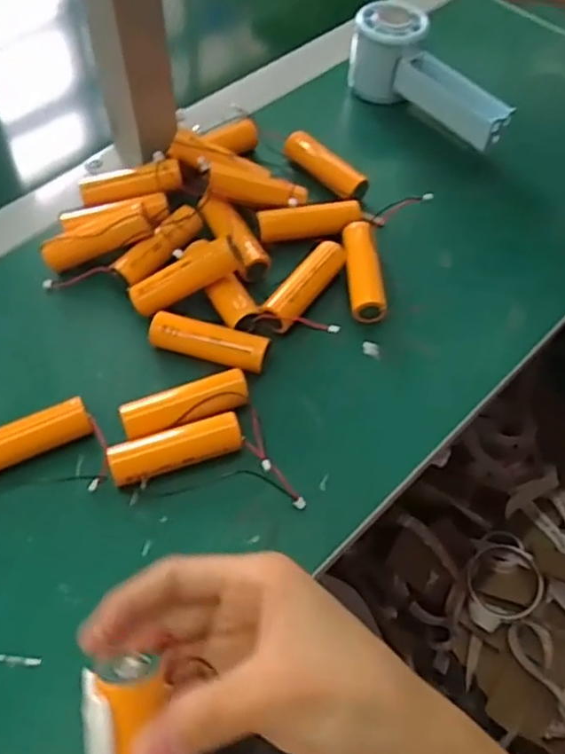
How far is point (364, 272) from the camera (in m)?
0.42
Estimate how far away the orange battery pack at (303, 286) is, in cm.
42.5
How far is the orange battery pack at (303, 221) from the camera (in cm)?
44.5
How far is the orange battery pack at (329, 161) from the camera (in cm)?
48.3
